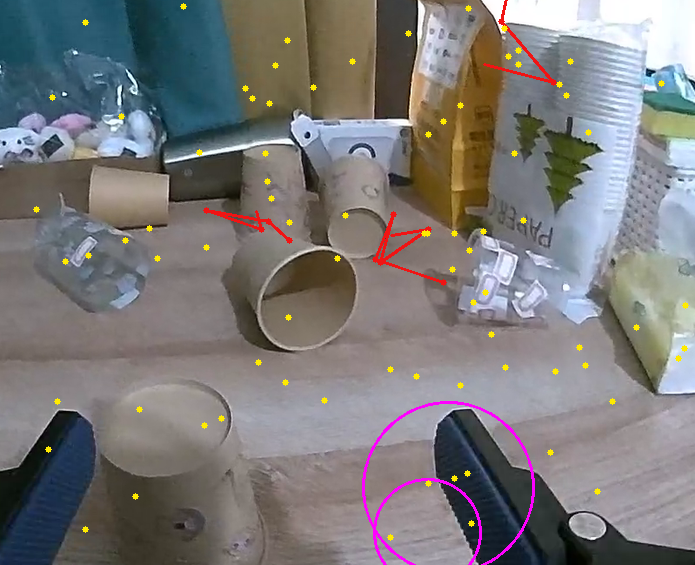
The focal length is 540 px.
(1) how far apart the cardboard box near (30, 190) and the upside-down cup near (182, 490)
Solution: 19.1in
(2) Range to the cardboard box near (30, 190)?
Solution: 20.3in
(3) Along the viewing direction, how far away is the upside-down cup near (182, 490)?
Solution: 6.7in
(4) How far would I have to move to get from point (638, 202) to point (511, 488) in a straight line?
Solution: 15.5in
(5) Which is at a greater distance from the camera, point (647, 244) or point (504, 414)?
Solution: point (647, 244)
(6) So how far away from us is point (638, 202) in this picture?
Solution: 15.8in
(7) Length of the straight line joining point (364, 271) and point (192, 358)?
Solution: 6.9in
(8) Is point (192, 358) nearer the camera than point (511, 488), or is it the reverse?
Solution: point (511, 488)
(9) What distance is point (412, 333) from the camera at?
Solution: 15.3in
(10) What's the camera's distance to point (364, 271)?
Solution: 18.2in
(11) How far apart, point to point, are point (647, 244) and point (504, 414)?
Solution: 8.3in
